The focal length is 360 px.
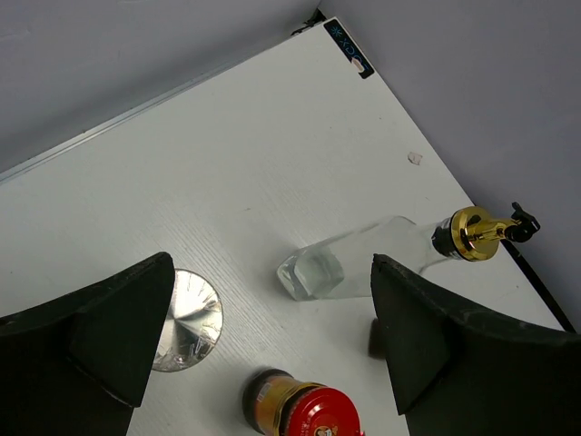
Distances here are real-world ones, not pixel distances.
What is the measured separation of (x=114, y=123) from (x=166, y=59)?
0.331 ft

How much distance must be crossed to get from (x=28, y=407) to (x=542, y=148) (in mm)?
641

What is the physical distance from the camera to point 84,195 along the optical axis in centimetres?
37.7

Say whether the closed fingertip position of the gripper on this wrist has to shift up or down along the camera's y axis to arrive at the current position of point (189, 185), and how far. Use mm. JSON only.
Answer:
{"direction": "up", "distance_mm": 59}

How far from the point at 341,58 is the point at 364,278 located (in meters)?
0.414

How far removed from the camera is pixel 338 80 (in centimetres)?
56.1

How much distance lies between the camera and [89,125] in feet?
1.365

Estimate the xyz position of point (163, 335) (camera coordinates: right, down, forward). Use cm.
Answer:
(-7.9, 7.5, 23.4)

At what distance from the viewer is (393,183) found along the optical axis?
0.554 m

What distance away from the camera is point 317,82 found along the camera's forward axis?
54.3 cm

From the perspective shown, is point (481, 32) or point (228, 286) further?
point (481, 32)

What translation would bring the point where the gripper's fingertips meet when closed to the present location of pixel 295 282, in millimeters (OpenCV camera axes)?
(19, 55, 265)

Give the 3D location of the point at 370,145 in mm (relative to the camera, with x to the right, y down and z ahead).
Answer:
(136, -118, 555)

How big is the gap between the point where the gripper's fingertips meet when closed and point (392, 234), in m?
0.158

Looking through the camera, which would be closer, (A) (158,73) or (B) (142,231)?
(B) (142,231)

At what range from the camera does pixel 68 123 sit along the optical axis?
15.57 inches

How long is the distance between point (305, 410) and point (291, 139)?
34.3 cm

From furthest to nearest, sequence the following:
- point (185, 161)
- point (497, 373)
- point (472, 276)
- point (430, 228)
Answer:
point (472, 276) > point (185, 161) > point (430, 228) > point (497, 373)

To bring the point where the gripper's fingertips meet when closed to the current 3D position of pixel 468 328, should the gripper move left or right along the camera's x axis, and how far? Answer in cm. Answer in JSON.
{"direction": "right", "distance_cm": 4.3}

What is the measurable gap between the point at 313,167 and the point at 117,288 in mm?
421

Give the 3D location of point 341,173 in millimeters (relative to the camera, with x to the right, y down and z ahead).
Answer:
(85, -69, 520)

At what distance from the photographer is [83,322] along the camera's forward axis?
0.084m

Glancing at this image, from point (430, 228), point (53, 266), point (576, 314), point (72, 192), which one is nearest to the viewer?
point (430, 228)

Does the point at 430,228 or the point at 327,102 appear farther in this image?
the point at 327,102

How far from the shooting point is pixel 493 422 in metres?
0.066

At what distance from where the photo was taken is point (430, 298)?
0.094 metres

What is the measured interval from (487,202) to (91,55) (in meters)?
0.635
